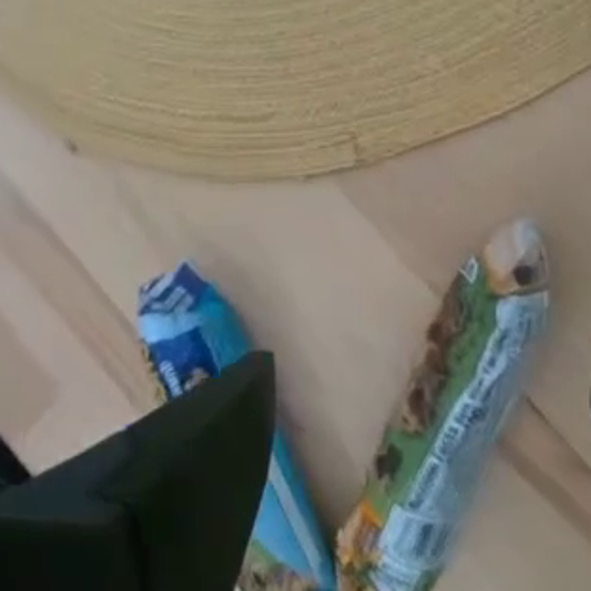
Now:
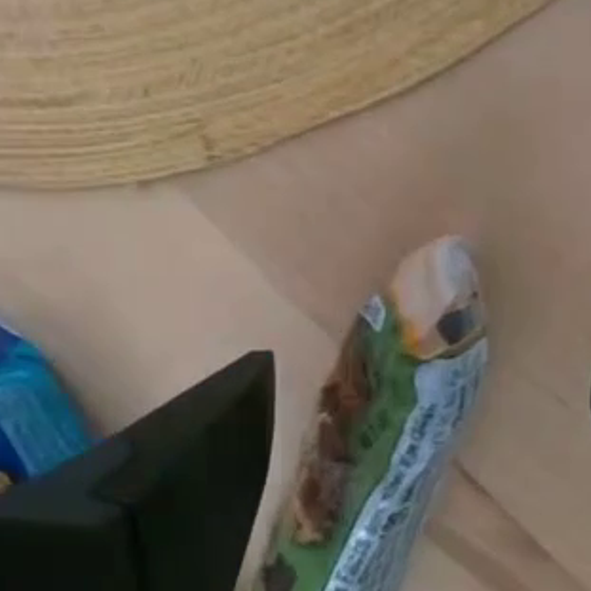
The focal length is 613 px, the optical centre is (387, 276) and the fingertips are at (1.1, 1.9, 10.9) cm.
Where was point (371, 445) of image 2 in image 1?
[462, 360]
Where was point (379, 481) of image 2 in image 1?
[467, 385]
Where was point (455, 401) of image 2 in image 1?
[523, 329]
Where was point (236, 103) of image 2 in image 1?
[379, 122]
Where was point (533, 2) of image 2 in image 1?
out of view
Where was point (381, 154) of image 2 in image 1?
[481, 160]
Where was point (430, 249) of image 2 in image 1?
[512, 226]
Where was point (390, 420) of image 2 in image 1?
[477, 342]
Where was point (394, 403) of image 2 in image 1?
[480, 331]
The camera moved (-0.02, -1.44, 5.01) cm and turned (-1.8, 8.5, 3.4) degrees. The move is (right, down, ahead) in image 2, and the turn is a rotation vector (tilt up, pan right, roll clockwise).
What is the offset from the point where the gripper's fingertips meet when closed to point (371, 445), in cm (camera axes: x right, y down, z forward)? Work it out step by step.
In image 1: (462, 360)
Lens distortion: small
Corrected for the turn = (462, 360) rotated by (1.8, -8.5, -3.4) degrees = (375, 338)
Disparity in y = 338 - 445 = -107 px
Pixels from centre = 338 - 276 = 62 px
Depth = (focal length * move down - pixels from centre * move ahead) / disparity = (613 * (-1.44) - 62 * 5.01) / (-107) = (-882.72 - 310.62) / (-107) = -1193.34 / (-107) = 11.2 cm
Right of the camera = (x - centre x) * depth / focal length = (371 - 387) * 11.2 / 613 = -0.3 cm
Down from the camera = (y - centre y) * depth / focal length = (445 - 276) * 11.2 / 613 = 3.1 cm
Offset = (right, down, depth) - fingertips = (-0.3, 3.1, 11.2) - (1.1, 1.9, 10.9) = (-1.4, 1.2, 0.3) cm
Would closing now pinch that exact spot? maybe
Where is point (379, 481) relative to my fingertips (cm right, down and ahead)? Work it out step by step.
In image 1: (467, 385)
Lens distortion: small
Corrected for the turn = (467, 385) rotated by (1.8, -8.5, -3.4) degrees = (381, 362)
Disparity in y = 362 - 481 = -119 px
Pixels from centre = 362 - 276 = 86 px
Depth = (focal length * move down - pixels from centre * move ahead) / disparity = (613 * (-1.44) - 86 * 5.01) / (-119) = (-882.72 - 430.86) / (-119) = -1313.58 / (-119) = 11.0 cm
Right of the camera = (x - centre x) * depth / focal length = (379 - 387) * 11.0 / 613 = -0.1 cm
Down from the camera = (y - centre y) * depth / focal length = (481 - 276) * 11.0 / 613 = 3.7 cm
Offset = (right, down, depth) - fingertips = (-0.1, 3.7, 11.0) - (1.1, 1.9, 10.9) = (-1.2, 1.8, 0.1) cm
Would closing now pinch that exact spot? maybe
